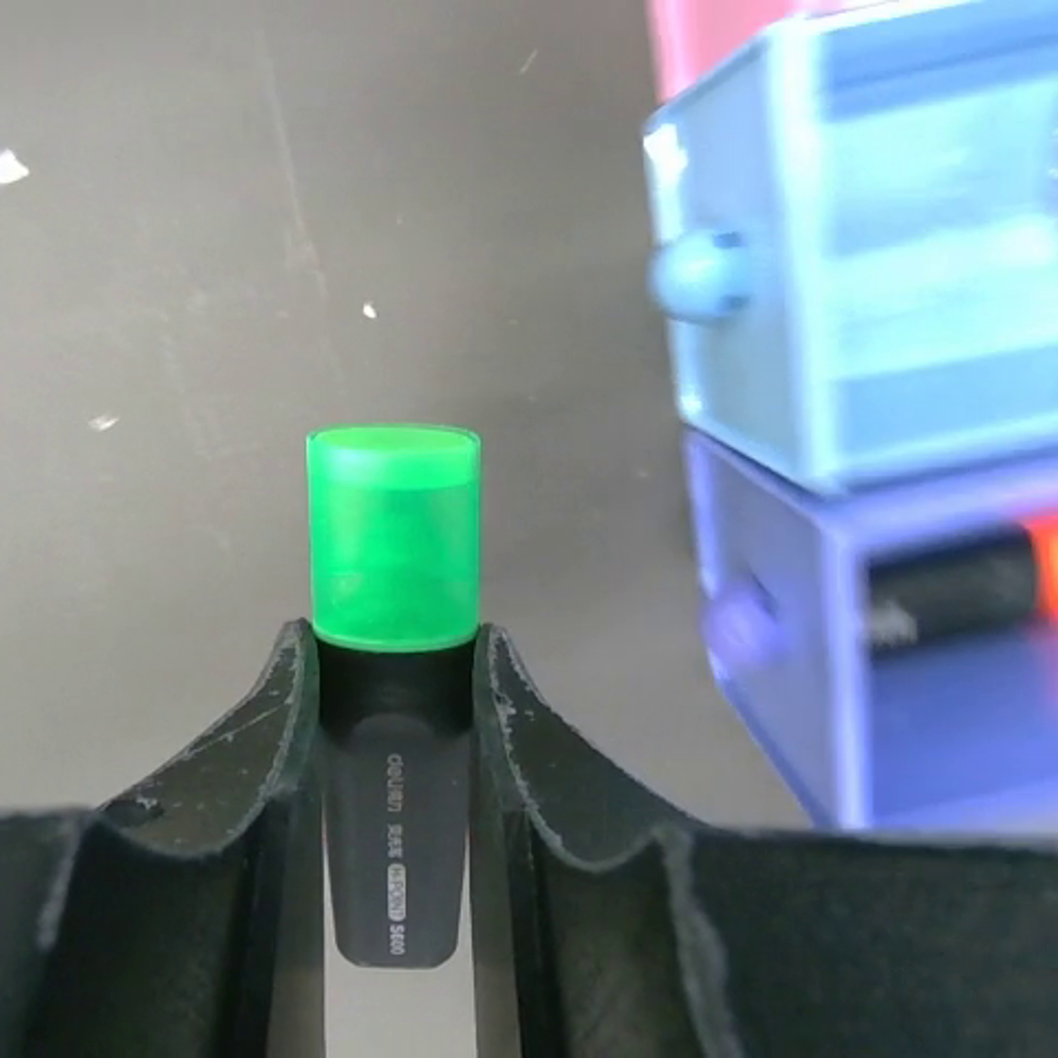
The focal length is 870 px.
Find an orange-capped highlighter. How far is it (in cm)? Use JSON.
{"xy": [1017, 578], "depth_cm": 21.3}
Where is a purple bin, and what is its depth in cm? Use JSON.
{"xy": [785, 688], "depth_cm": 18.8}
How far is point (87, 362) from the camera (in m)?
0.213
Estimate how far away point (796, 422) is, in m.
0.153
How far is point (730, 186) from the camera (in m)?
0.163
